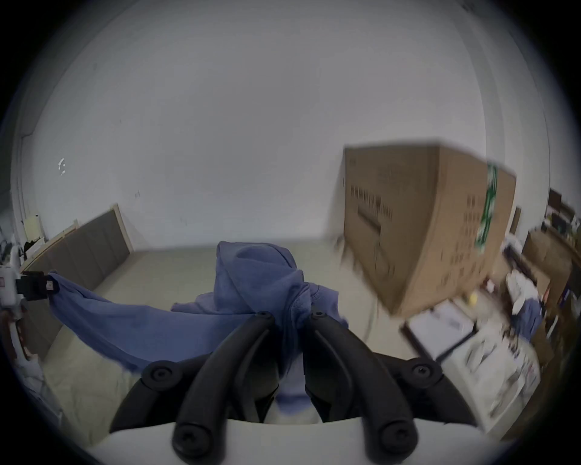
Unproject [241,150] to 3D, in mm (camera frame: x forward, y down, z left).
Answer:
(764, -408, 239)

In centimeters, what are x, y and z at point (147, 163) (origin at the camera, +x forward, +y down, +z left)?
(73.6, -41.4, 84.9)

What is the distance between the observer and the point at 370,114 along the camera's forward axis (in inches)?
27.14

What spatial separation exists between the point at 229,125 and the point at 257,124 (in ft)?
0.470

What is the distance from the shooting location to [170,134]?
688 millimetres

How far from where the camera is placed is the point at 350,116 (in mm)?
699

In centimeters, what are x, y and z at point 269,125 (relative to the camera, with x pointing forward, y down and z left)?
(71.9, -51.5, 9.8)

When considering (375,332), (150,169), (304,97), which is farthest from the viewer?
(150,169)

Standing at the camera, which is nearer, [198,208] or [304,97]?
[304,97]

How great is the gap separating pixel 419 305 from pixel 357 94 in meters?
0.956

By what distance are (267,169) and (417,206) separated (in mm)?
681

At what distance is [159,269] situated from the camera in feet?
2.380

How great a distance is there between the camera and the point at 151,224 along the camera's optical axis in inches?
35.40

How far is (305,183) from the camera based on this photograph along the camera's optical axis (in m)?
0.849

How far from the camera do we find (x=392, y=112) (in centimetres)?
67.3

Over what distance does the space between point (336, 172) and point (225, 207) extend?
0.612 m

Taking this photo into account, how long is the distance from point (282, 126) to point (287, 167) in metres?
0.209

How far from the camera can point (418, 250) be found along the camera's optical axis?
329mm

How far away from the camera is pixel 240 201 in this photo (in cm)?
87.5

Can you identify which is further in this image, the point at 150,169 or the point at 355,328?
the point at 150,169

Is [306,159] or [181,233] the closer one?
[306,159]

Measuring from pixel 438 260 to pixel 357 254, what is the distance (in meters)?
0.424

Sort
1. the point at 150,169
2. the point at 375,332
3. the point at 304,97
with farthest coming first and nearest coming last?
1. the point at 150,169
2. the point at 304,97
3. the point at 375,332
